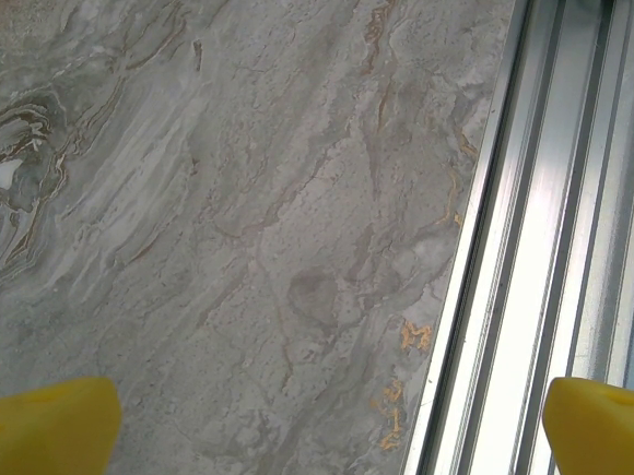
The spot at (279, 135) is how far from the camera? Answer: The depth is 27.5 centimeters.
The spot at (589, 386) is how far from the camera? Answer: The depth is 8.1 centimeters.
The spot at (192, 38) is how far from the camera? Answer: The depth is 29.6 centimeters.
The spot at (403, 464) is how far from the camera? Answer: The depth is 22.8 centimeters.
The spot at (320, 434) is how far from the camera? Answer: The depth is 23.4 centimeters.
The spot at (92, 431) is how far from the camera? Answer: The depth is 8.5 centimeters.
